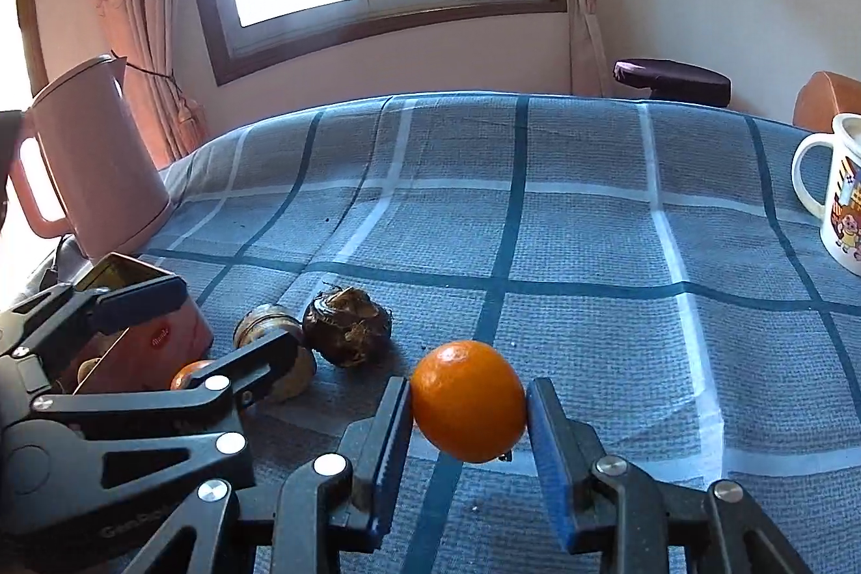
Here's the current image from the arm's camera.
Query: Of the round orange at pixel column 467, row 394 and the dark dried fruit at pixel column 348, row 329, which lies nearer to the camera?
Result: round orange
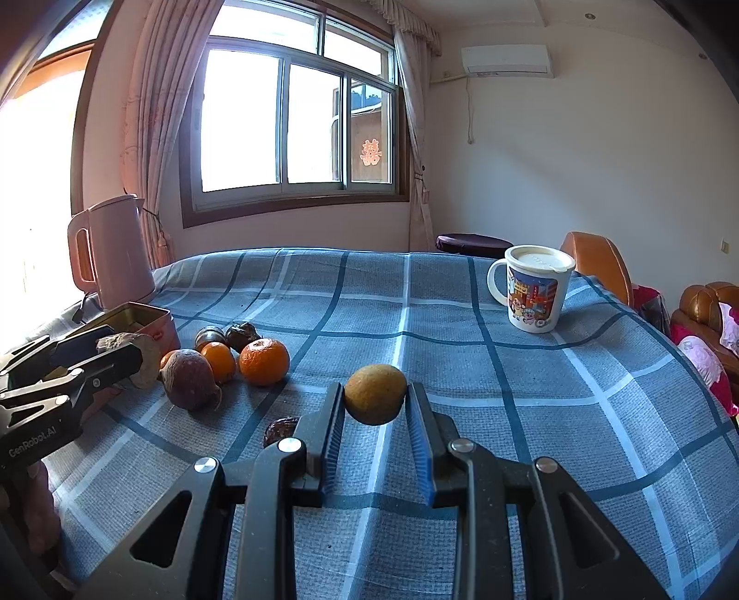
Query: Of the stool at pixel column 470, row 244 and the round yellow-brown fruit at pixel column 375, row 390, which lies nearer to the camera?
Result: round yellow-brown fruit
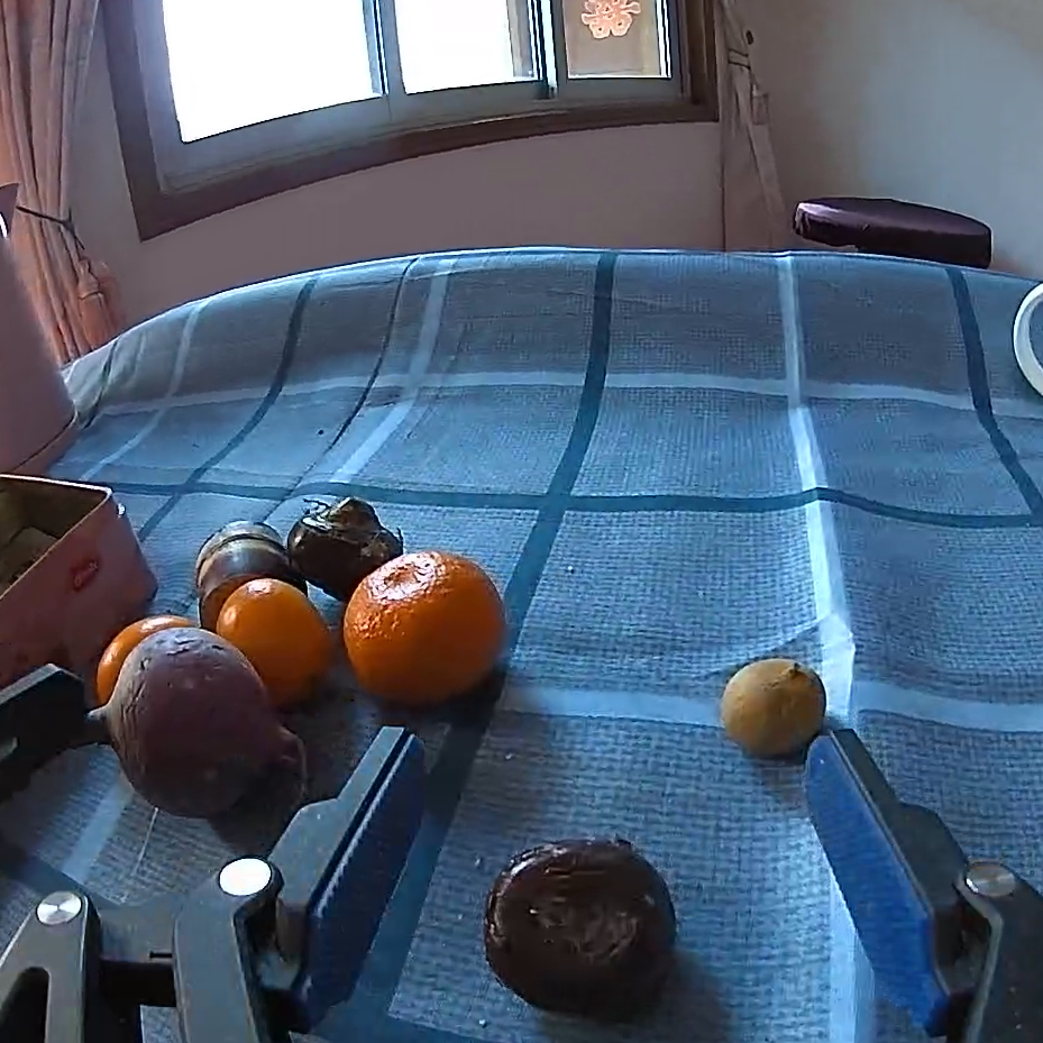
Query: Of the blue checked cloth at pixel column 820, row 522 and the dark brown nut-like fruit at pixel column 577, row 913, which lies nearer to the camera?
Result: dark brown nut-like fruit
